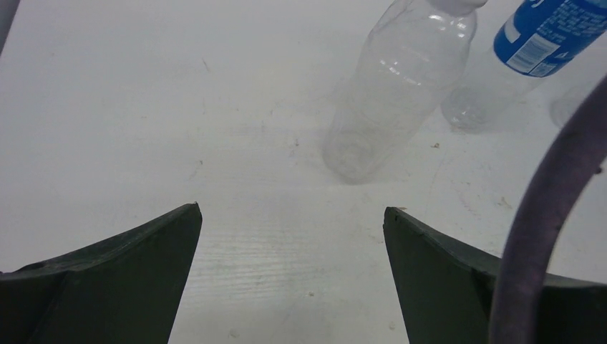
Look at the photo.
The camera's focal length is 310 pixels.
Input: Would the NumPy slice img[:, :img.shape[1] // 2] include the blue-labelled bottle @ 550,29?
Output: no
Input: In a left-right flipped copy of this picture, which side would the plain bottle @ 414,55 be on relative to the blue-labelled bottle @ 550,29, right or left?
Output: right
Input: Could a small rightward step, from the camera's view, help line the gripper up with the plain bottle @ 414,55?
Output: yes
